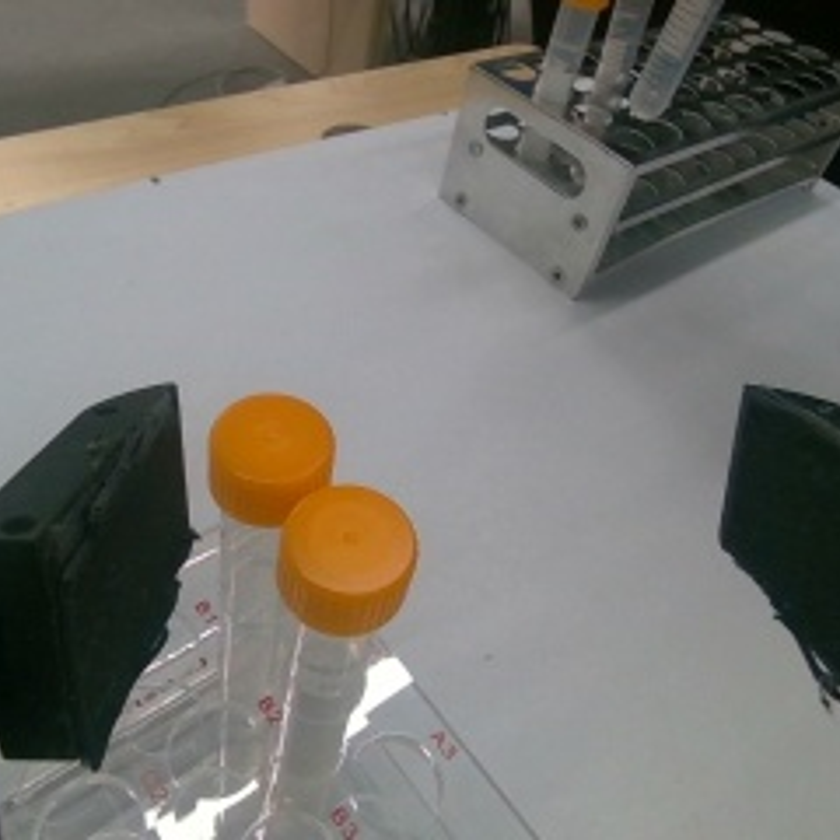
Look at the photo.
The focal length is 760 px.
[request] For the orange cap at pixel <348, 544>, is its width over 44 mm?
1. Yes
2. No
[reply] 2
[request] What distance is the orange cap at pixel <348, 544> from the camera at?
1. 112 mm
2. 226 mm
[reply] 1
